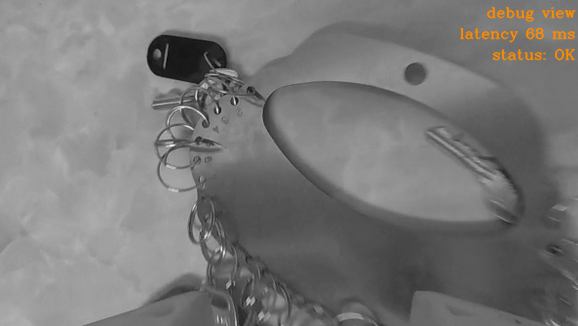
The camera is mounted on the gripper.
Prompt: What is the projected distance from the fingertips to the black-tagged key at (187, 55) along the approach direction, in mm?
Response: about 134 mm

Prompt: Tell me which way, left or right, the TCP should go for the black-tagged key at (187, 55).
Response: left

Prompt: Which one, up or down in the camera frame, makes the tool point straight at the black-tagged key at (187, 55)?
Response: up

